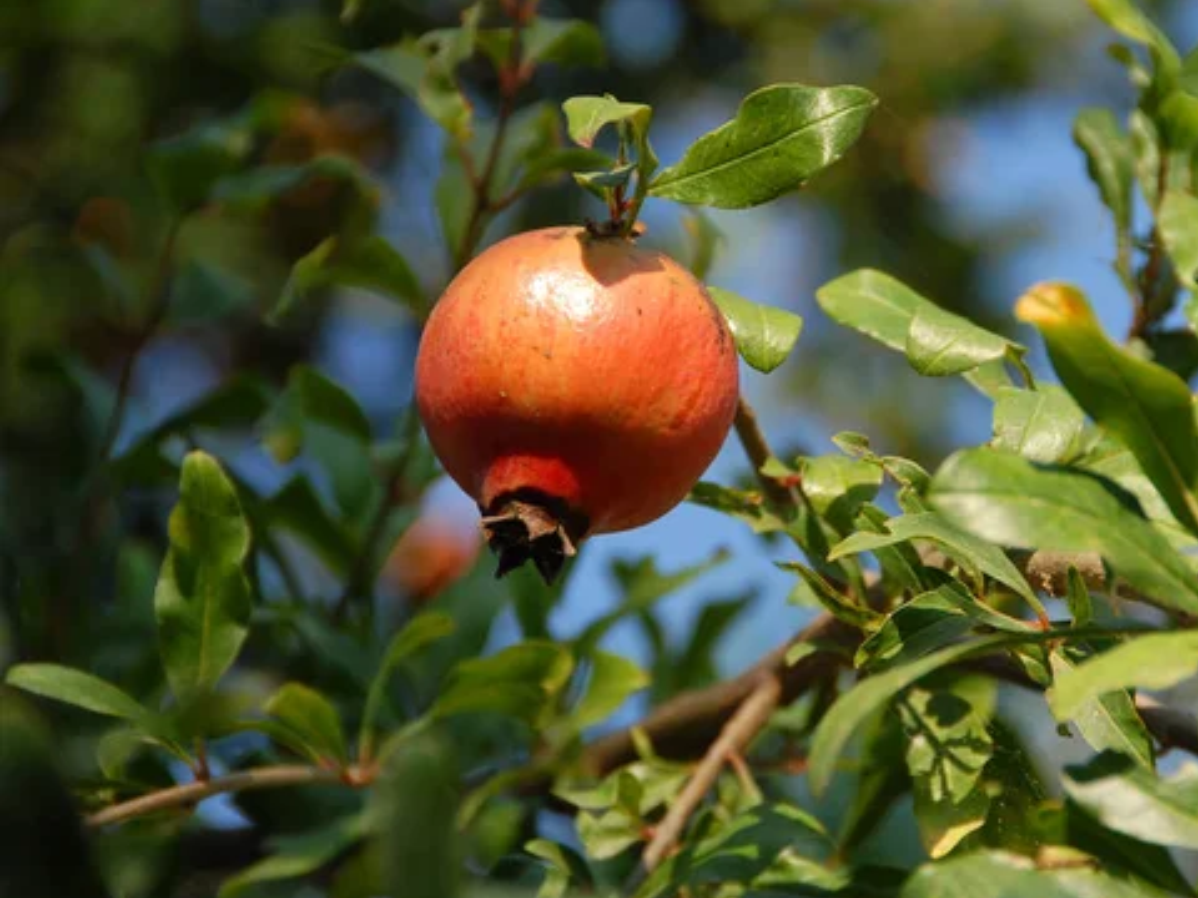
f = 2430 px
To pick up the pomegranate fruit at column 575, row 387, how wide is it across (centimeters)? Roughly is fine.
The span of the pomegranate fruit at column 575, row 387 from edge to edge is 7 cm.
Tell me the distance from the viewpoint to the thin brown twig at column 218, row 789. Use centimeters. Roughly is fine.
In camera coordinates, the thin brown twig at column 218, row 789 has a depth of 63 cm.
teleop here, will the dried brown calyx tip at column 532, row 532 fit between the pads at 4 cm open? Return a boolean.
True
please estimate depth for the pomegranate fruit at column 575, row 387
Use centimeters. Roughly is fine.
The distance from the camera to the pomegranate fruit at column 575, row 387 is 54 cm.
